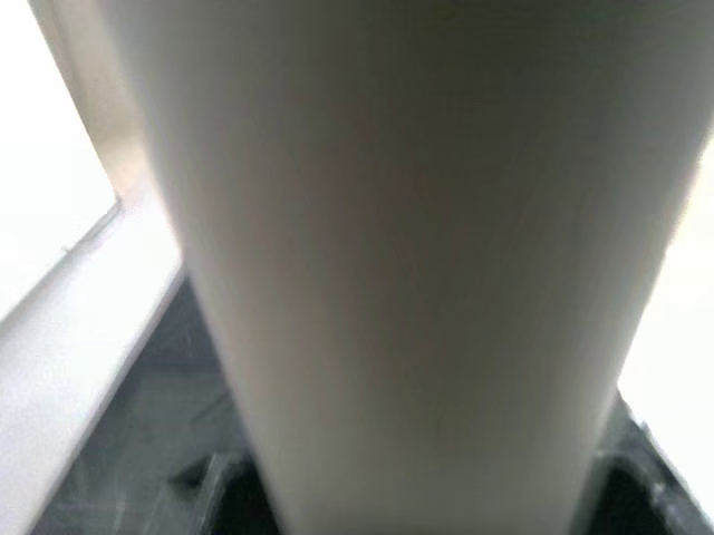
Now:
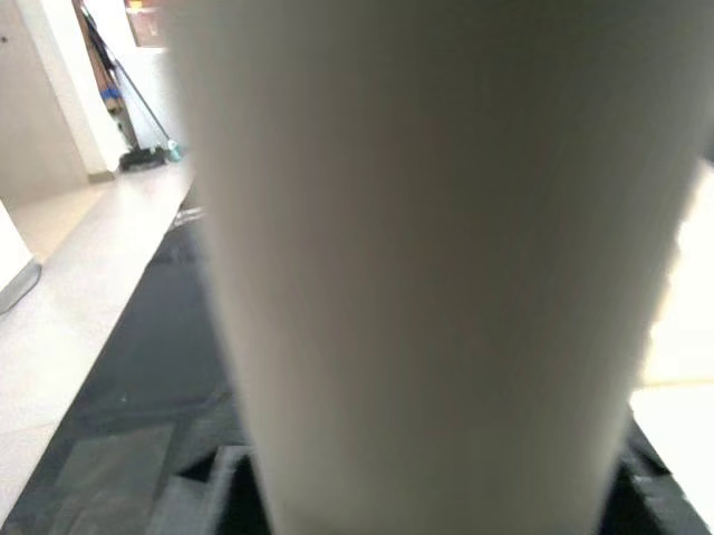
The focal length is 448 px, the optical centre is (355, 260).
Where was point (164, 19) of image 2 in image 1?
moved
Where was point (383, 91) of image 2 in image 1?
out of view
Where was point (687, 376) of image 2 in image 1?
out of view
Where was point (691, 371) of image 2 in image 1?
out of view
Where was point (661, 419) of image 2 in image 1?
out of view
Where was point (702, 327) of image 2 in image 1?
out of view
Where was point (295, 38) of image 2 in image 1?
out of view
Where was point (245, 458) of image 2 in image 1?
on the gripper
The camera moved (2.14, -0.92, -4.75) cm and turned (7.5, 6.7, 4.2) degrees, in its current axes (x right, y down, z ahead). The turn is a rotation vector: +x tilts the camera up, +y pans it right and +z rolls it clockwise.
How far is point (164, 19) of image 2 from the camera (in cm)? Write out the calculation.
In image 1: it moved, so can't triangulate
Depth by eye ≈ 4.1 cm
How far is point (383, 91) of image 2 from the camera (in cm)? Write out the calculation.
In image 1: out of view, so can't triangulate
Depth by eye ≈ 3.6 cm
